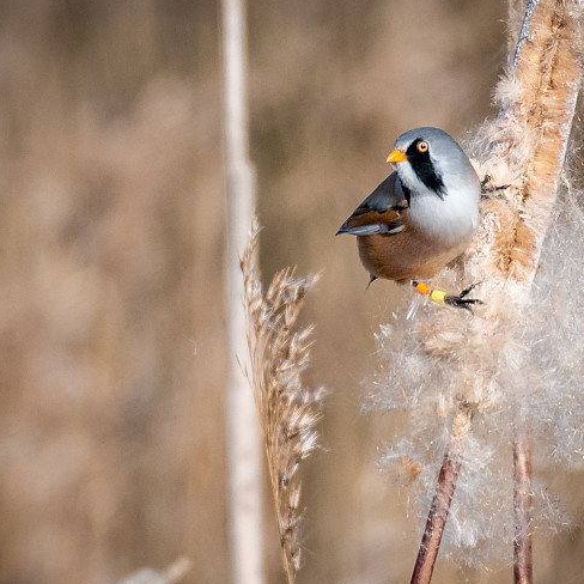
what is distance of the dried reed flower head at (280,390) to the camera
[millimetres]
approx. 352 millimetres

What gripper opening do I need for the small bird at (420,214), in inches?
approx. 2.5 inches

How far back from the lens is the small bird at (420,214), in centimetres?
approx. 33.4 centimetres

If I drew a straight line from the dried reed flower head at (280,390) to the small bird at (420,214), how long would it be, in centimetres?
approx. 9.3 centimetres

